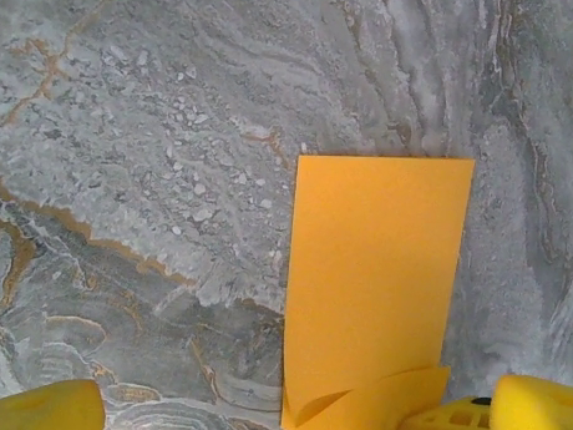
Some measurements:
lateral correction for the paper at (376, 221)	Right 1.3 inches
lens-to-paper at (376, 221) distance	7.5 inches
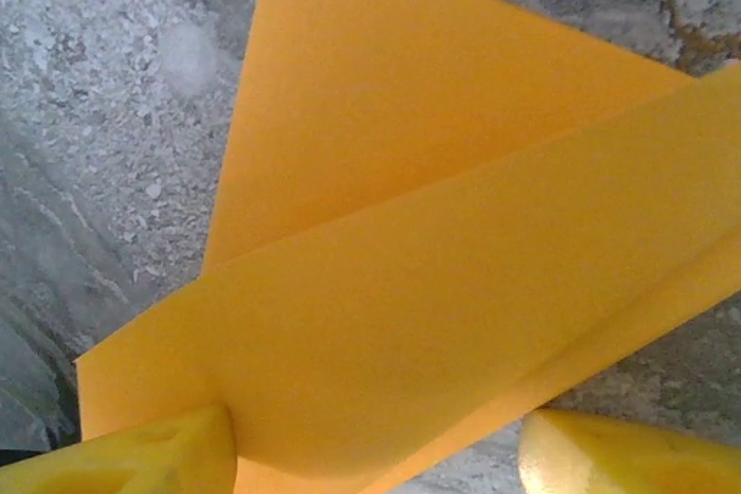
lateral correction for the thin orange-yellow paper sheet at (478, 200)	Right 0.5 inches
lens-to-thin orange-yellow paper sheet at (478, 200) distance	2.9 inches
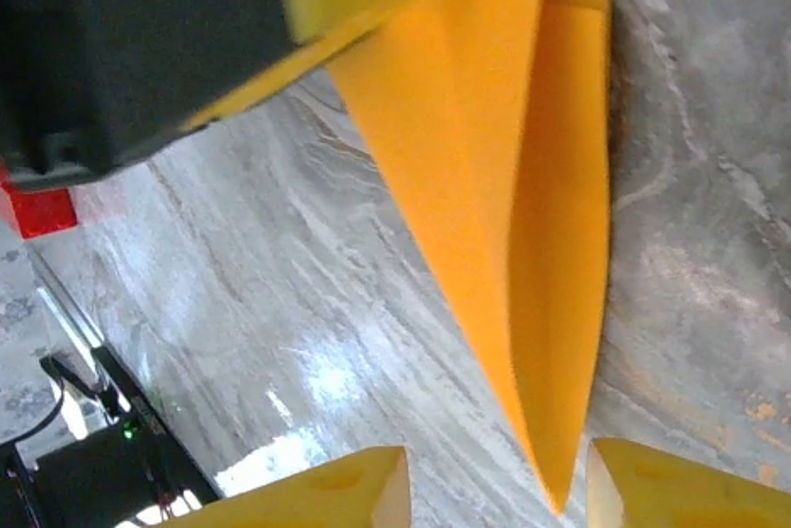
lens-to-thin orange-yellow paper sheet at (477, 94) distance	5.0 inches
